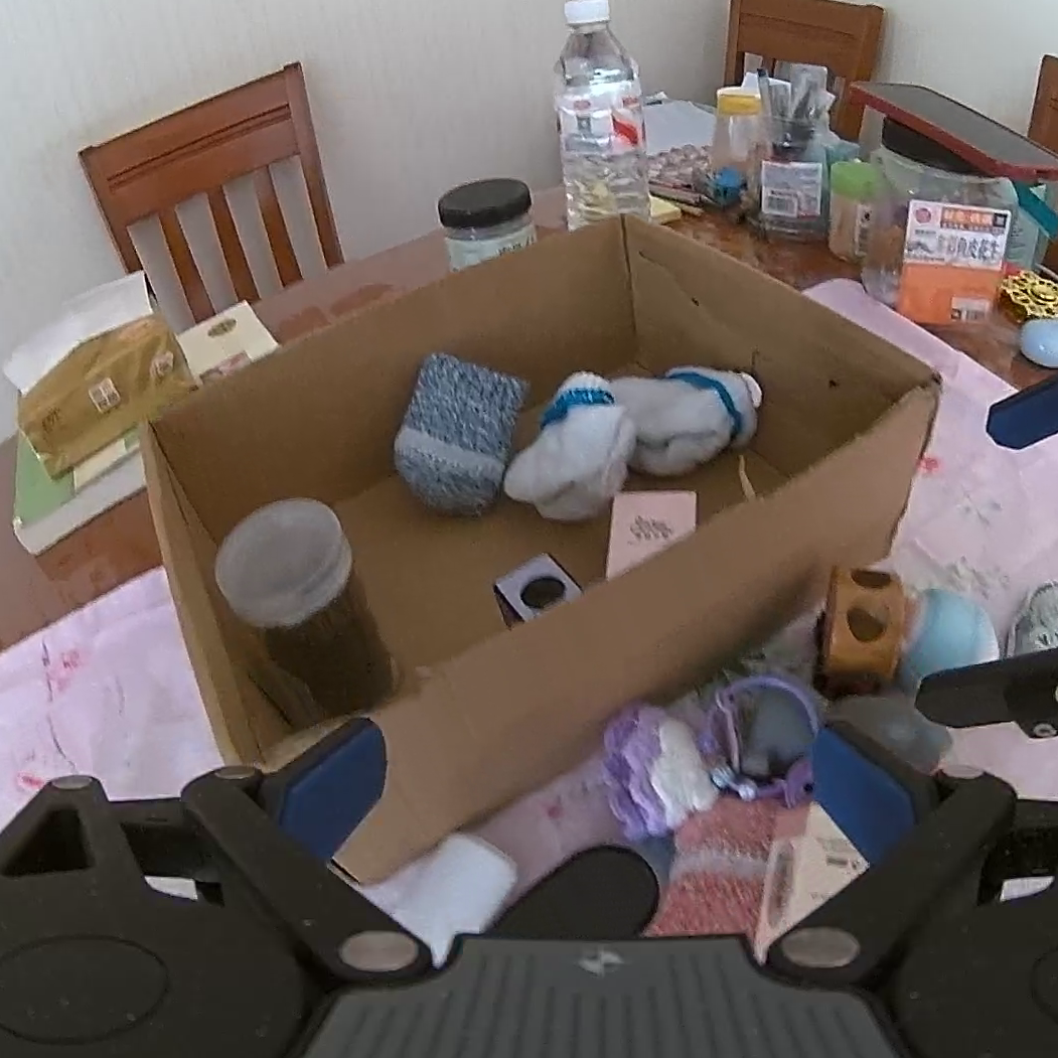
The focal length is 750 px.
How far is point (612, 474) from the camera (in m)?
0.342
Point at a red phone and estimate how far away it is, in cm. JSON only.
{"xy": [961, 126], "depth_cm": 38.4}
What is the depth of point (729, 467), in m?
0.398
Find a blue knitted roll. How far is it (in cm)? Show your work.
Position in the image: (458, 428)
Endpoints: (433, 510), (482, 365)
Size in the image = √((482 − 433)² + (510 − 365)²) = 153 px
Actual size ≈ 7.8 cm
Distance = focal length × actual size / size in the image = 750 × 7.8 / 153 = 38.2 cm
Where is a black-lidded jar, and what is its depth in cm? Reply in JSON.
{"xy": [488, 221], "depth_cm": 50.9}
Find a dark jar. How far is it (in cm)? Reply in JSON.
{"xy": [297, 599], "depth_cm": 25.1}
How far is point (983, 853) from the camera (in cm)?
7.6
